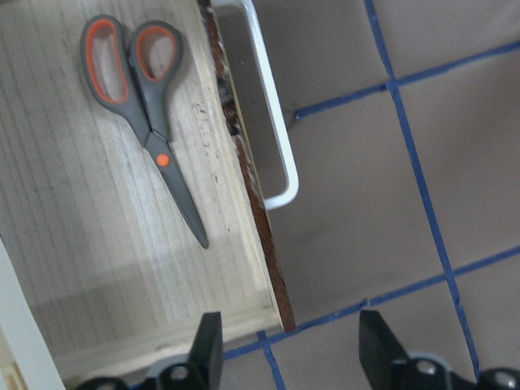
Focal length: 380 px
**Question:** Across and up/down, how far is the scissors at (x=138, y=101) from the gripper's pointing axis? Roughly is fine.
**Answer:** left: 11 centimeters and up: 12 centimeters

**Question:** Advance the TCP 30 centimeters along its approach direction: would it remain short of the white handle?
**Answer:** no

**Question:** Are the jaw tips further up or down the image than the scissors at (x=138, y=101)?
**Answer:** down

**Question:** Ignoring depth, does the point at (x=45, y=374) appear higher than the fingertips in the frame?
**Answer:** no

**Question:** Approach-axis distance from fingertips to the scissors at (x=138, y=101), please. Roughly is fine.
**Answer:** 15 centimeters

